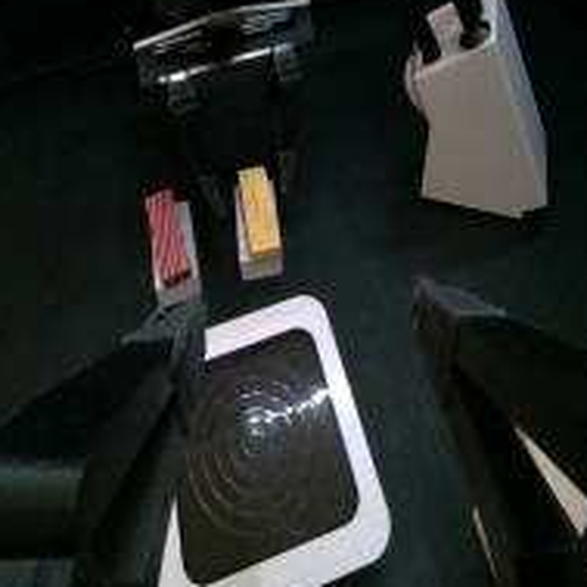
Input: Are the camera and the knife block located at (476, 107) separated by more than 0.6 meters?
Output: No.
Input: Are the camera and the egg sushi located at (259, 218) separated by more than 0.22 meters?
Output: Yes.
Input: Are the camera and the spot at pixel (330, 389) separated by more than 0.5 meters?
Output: No.
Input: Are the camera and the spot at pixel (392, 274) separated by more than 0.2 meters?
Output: Yes.
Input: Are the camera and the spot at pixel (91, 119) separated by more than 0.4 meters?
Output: Yes.
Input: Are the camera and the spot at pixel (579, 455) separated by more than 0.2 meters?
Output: No.
